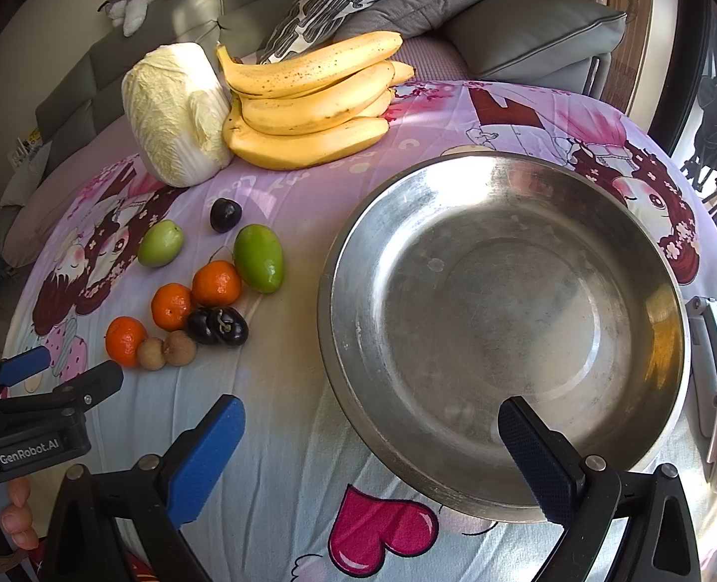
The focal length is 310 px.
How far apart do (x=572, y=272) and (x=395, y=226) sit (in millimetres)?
128

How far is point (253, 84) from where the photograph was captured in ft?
0.755

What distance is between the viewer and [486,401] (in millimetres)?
148

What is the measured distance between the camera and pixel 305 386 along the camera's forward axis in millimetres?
167

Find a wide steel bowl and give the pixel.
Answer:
(653, 280)

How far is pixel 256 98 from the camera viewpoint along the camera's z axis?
0.252 m

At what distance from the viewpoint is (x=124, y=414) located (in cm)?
17.5

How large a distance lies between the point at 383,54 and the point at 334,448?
0.332 m

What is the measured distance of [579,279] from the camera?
17.0cm

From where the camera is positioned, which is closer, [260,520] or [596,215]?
[260,520]

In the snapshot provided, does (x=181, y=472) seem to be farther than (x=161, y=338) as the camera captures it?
No

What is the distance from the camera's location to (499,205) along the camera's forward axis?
0.213 meters

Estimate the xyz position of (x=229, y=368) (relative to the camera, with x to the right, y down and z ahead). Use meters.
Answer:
(-0.085, 0.049, 0.183)

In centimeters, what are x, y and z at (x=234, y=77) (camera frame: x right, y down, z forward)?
(-12.1, -20.8, 22.7)

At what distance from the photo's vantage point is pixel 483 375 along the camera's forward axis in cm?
15.5

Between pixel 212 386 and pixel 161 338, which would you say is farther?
pixel 161 338

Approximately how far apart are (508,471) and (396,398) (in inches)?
2.87
